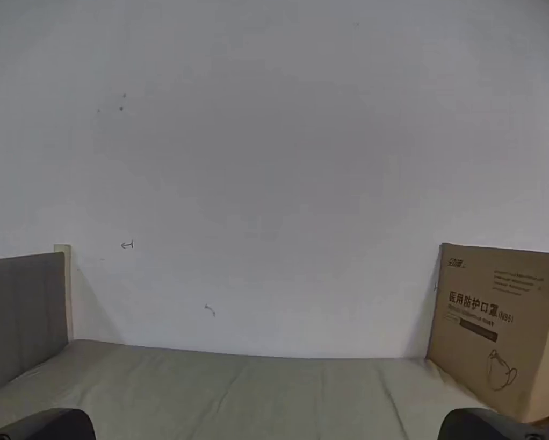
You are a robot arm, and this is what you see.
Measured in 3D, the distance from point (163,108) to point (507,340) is 143.9 centimetres.
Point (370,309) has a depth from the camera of 113.1 centimetres.
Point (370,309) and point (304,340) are 28.7 centimetres apart.
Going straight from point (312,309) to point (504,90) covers 149.7 centimetres.
